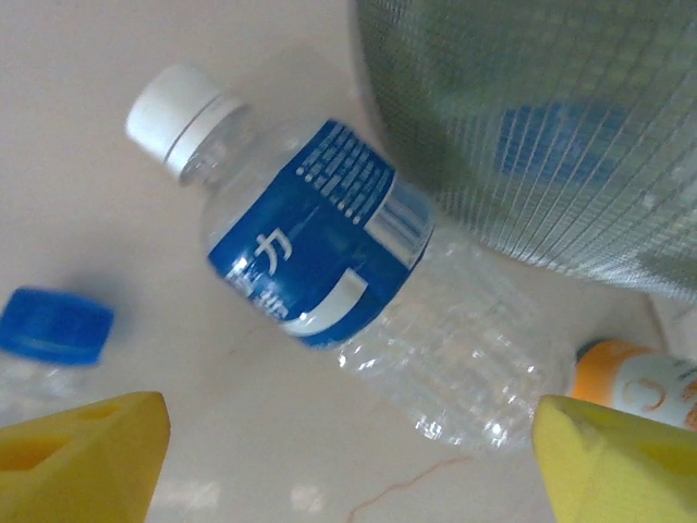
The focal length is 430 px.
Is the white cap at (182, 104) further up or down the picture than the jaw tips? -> Up.
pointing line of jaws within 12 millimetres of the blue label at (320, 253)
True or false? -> False.
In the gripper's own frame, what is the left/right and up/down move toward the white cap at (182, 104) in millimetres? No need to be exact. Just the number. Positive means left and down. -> (48, -58)
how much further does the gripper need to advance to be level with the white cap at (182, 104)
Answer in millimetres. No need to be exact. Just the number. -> 57
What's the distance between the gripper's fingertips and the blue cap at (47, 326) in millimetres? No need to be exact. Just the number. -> 98
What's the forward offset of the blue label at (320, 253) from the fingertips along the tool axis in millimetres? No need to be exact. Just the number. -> 31
